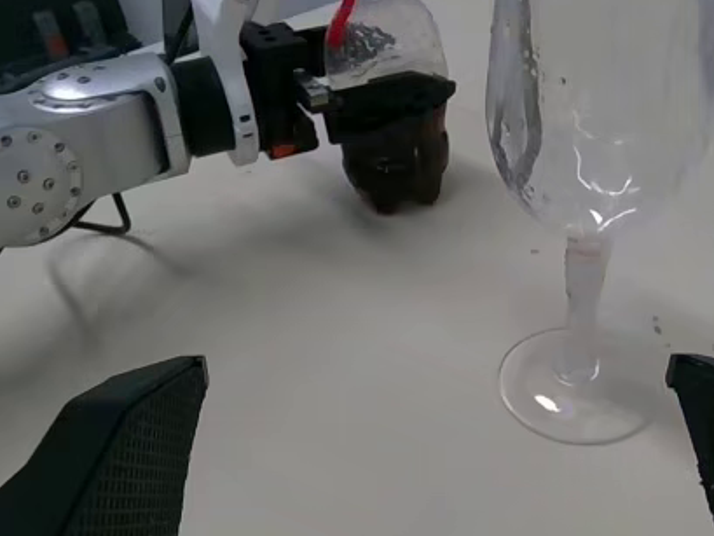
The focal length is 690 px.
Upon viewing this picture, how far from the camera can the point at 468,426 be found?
0.908ft

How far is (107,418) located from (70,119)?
273 millimetres

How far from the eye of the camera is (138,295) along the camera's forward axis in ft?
1.25

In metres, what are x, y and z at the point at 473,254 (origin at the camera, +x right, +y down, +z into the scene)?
(0.064, -0.007, 0.371)

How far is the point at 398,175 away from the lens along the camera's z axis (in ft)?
1.28

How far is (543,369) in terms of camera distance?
11.62 inches

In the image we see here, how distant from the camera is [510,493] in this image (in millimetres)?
249

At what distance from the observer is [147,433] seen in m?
0.08

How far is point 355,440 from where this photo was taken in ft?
0.92

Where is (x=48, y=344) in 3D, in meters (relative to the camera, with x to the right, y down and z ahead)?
(-0.163, 0.041, 0.360)

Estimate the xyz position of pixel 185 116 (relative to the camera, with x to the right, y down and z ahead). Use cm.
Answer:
(-8.4, -7.5, 34.4)

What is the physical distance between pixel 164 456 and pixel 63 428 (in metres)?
0.01

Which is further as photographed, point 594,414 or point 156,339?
point 156,339

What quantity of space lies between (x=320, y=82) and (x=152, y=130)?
3.42 inches

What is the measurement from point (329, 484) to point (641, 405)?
13.1cm

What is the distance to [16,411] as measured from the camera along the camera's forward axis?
0.33m

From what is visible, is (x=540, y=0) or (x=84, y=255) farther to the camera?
(x=84, y=255)

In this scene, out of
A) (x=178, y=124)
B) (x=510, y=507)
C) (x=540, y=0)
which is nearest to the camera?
(x=540, y=0)

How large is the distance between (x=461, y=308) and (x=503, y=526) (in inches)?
4.81

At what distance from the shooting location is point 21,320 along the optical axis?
380 mm

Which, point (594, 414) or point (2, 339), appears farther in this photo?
point (2, 339)

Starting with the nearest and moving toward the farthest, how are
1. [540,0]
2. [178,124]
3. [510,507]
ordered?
1. [540,0]
2. [510,507]
3. [178,124]

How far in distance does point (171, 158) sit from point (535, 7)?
218 millimetres
